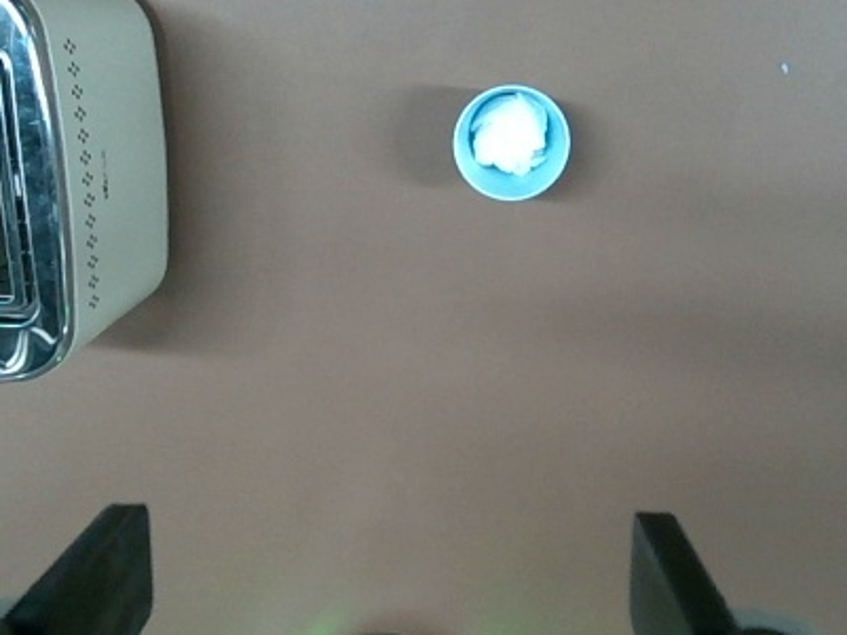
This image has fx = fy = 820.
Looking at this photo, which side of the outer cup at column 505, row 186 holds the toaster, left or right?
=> left
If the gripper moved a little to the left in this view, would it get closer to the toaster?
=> yes
